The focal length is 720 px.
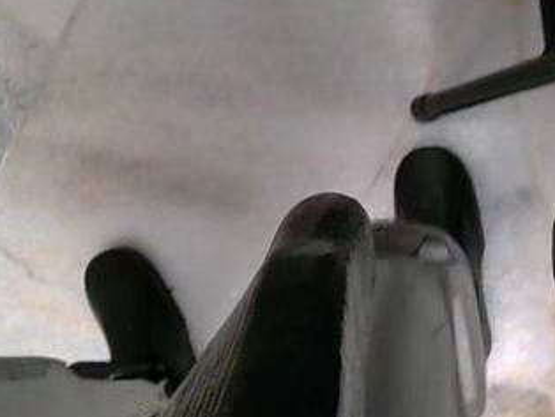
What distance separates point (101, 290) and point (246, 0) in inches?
11.61

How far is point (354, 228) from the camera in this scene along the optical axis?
0.088m

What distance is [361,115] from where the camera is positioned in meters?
0.641

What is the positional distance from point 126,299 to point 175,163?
0.130 metres

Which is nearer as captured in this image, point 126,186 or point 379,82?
point 379,82

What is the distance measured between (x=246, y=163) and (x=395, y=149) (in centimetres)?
13.8

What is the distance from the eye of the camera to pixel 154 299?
677 millimetres

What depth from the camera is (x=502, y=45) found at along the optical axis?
0.604 m

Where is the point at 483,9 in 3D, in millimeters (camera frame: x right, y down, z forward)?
(182, -176, 606)

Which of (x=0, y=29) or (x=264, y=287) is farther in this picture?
(x=0, y=29)

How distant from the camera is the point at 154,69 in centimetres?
68.9

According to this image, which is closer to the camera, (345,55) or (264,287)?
(264,287)

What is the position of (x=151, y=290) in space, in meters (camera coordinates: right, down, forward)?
(-0.111, 0.074, 0.681)

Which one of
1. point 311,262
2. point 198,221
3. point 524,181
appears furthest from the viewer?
point 198,221

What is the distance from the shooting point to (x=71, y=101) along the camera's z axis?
2.335ft

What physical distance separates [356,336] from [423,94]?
0.576m

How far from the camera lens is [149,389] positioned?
58.5 cm

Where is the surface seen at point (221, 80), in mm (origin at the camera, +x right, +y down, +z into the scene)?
(-49, -119, 672)

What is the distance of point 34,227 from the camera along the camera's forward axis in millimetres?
730

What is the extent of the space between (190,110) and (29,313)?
0.252 meters

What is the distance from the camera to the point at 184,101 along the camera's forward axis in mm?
683

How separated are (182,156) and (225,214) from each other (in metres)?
0.068

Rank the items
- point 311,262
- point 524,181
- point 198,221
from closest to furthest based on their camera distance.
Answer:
point 311,262, point 524,181, point 198,221
